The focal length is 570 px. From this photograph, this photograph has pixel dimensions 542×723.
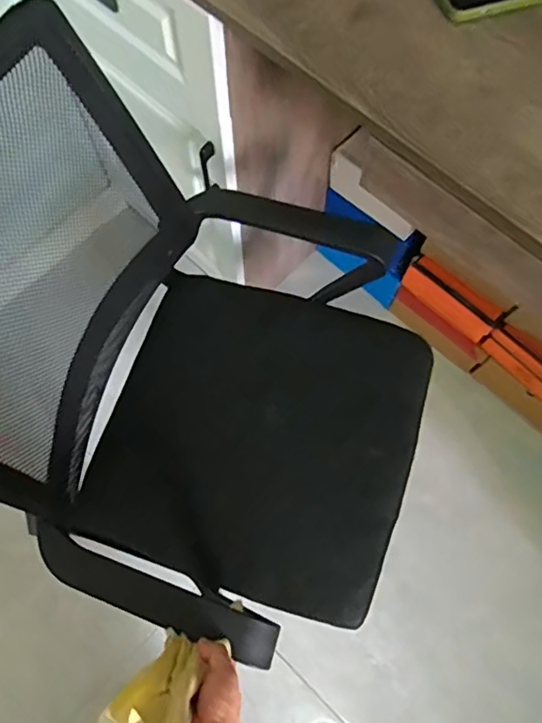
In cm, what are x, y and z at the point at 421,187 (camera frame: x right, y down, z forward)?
(14.9, -17.2, 57.4)

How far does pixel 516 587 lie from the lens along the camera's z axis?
3.731 feet

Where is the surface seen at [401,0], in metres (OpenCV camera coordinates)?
(0.134, -0.371, 0.600)

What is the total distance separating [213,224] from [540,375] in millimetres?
705

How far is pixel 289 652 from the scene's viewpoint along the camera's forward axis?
1.052 m

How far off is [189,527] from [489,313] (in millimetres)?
713

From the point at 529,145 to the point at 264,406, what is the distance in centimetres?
49.2

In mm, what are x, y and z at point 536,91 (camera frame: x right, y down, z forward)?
(257, -262, 564)

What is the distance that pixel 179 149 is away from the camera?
3.031 ft

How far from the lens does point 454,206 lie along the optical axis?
0.559m

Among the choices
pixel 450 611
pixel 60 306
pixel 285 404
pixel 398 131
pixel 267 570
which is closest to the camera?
pixel 398 131

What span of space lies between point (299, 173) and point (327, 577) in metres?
0.708

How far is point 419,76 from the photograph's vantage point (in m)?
0.576

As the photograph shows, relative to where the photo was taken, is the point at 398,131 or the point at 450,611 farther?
the point at 450,611

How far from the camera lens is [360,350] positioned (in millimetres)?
880

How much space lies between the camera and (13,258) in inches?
23.01

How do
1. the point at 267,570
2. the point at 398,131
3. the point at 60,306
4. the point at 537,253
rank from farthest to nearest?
the point at 267,570, the point at 60,306, the point at 398,131, the point at 537,253

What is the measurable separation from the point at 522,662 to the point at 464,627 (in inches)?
4.75

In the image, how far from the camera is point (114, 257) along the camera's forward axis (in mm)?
701

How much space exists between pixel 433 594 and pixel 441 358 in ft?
1.684

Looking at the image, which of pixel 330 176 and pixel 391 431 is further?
pixel 330 176

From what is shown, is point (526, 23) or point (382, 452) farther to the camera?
point (382, 452)

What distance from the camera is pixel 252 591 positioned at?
2.497ft
